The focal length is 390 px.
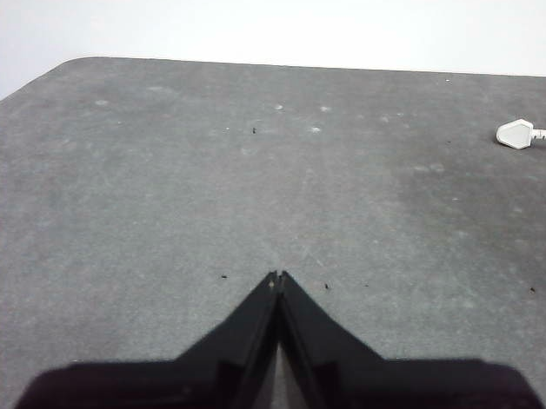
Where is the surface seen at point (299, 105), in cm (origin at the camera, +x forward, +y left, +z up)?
(55.1, -3.7, 13.9)

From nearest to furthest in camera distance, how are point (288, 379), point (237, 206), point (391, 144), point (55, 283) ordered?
1. point (288, 379)
2. point (55, 283)
3. point (237, 206)
4. point (391, 144)

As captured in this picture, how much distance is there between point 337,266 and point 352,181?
12.3cm

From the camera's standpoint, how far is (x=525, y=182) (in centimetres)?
39.7

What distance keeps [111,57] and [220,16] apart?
8.17 inches

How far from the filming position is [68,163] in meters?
0.400

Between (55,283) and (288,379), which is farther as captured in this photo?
(55,283)

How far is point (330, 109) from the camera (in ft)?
1.769

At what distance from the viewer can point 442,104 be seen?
22.39 inches

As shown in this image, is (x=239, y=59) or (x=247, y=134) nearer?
(x=247, y=134)

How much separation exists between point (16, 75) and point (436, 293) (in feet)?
2.599

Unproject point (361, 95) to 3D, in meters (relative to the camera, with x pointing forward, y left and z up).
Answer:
(0.592, -0.132, 0.165)

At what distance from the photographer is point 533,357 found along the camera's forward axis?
233 mm

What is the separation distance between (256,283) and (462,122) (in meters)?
0.391

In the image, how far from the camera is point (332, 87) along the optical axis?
2.027 feet

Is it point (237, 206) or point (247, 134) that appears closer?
point (237, 206)

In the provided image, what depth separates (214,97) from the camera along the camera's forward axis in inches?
22.13

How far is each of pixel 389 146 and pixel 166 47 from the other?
0.450 metres

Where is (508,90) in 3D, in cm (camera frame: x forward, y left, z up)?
(62.8, -37.5, 18.2)

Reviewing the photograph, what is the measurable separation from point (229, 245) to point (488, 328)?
18.5cm

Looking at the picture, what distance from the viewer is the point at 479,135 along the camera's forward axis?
48.5cm

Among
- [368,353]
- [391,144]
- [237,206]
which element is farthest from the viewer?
[391,144]

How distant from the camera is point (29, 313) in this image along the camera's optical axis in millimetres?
250
